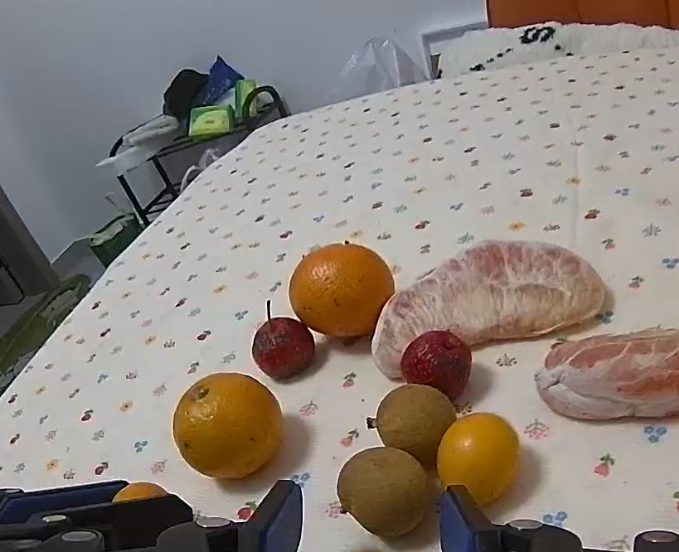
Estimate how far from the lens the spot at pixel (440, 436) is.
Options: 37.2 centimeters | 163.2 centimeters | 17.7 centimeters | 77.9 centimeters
17.7 centimeters

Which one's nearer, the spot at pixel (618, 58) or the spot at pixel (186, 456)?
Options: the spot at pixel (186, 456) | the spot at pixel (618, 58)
the spot at pixel (186, 456)

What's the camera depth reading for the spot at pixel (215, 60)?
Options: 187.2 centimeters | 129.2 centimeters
187.2 centimeters

